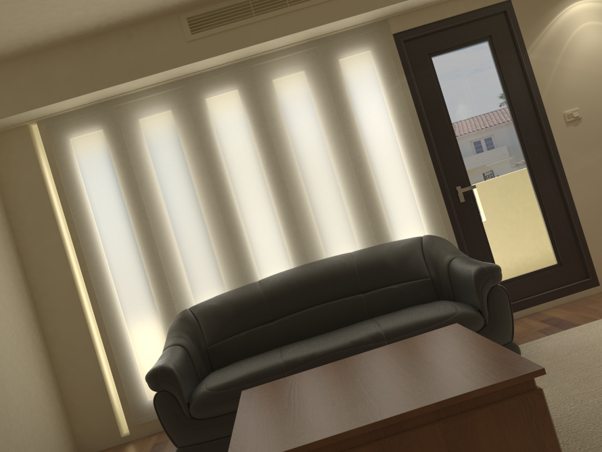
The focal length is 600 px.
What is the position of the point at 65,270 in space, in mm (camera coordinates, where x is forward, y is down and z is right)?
(4675, 345, -1837)

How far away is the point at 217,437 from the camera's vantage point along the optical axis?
367cm

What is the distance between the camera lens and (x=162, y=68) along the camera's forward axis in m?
4.42

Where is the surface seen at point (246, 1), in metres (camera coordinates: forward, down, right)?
(4.46, -1.68, -0.41)

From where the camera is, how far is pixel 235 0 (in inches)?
175

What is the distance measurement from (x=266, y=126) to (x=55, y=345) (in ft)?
7.77

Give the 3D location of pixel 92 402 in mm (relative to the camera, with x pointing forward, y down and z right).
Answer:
(4673, 1373, -1620)

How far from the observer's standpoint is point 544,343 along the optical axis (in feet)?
13.0

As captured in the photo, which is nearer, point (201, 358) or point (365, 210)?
point (201, 358)

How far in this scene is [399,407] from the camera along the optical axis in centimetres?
220

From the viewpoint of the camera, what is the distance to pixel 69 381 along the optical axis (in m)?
4.67

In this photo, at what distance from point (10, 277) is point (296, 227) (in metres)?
2.16

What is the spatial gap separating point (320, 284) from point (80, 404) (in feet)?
6.94

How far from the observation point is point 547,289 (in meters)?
4.84

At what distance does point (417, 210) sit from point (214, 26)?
2.15 meters

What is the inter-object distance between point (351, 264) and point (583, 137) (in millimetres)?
2211

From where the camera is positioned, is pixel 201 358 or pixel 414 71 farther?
pixel 414 71

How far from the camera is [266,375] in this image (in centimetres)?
368

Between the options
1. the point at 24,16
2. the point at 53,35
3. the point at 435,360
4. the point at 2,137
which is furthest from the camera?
the point at 2,137

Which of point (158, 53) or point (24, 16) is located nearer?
point (24, 16)

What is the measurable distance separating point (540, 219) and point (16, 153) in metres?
4.20

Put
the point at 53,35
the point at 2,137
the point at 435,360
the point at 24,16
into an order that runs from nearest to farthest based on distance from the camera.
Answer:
the point at 435,360, the point at 24,16, the point at 53,35, the point at 2,137

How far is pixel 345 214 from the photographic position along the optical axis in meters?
4.74
